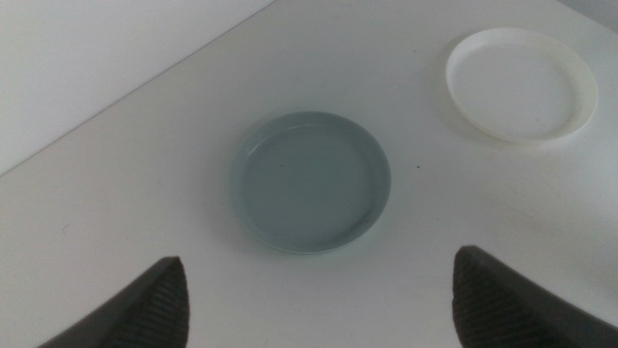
Query: How close are the fingertips to the grey bowl at [311, 179], distance-wise?
[1] 41.2 cm
[2] 21.5 cm
Result: 1
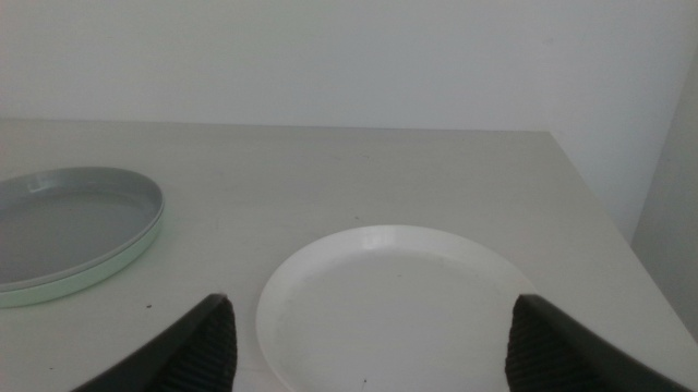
Query: How close are the fingertips to the grey bowl at [71, 222], distance-wise?
[1] 41.5 cm
[2] 17.0 cm
[3] 26.6 cm
[4] 10.9 cm
Result: 1
